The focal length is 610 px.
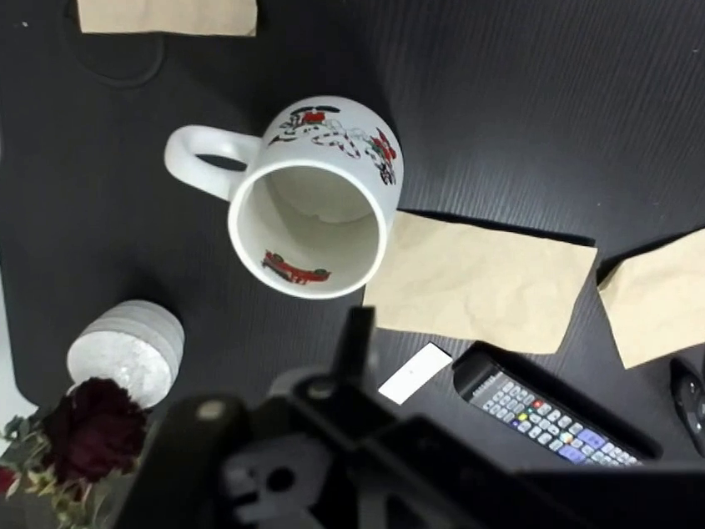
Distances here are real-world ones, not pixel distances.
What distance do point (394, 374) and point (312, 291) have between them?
0.621 feet

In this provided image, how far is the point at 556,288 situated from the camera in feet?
1.539

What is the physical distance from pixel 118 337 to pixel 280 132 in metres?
0.208

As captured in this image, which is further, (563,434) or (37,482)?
(563,434)

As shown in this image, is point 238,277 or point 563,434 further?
point 563,434

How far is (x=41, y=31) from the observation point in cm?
41.2

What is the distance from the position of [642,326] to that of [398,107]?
269 millimetres

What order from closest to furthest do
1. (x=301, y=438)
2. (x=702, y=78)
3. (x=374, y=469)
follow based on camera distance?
(x=374, y=469) → (x=301, y=438) → (x=702, y=78)

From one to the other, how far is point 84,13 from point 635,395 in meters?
0.509

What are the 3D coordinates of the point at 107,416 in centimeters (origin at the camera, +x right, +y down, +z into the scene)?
(-16.3, 10.3, 43.6)

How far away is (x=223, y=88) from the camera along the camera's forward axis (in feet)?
1.373

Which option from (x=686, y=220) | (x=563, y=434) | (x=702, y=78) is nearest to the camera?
(x=702, y=78)

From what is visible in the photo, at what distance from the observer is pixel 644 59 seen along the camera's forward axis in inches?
14.81

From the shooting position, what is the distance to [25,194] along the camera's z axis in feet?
1.561

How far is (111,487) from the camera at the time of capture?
18.01 inches

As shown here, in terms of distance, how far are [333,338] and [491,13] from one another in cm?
28.2

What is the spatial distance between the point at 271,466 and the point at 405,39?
332 millimetres

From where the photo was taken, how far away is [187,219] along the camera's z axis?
0.472m

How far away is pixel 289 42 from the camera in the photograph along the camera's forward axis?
0.398 meters

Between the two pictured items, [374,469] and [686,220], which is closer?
[374,469]

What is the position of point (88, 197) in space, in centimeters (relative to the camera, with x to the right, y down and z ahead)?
(-19.0, -4.9, 47.1)

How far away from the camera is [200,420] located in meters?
0.107

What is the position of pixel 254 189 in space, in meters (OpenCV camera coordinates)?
(-0.060, -0.047, 0.392)
